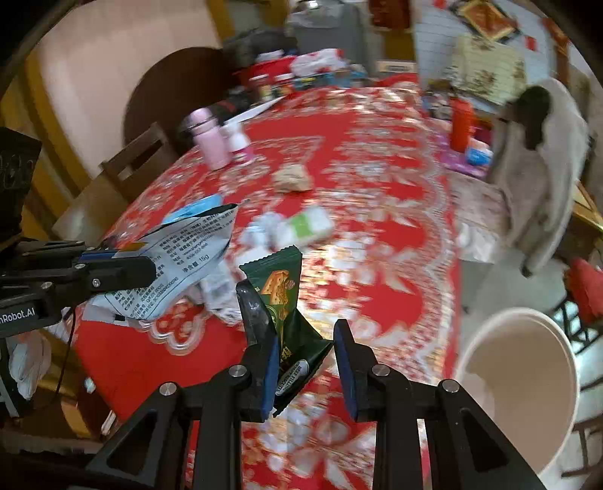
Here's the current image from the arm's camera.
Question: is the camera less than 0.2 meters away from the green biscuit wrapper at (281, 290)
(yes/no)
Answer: Yes.

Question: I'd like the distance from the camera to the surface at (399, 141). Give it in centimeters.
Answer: Approximately 44.1 centimeters.

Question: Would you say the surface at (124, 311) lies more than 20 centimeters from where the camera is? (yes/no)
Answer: No.

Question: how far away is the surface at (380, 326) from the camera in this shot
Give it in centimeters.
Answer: Approximately 21.1 centimeters.

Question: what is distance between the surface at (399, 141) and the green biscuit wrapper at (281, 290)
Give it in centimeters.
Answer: Approximately 50.0 centimeters.

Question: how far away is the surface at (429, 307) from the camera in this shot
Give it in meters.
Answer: Approximately 0.210 meters.

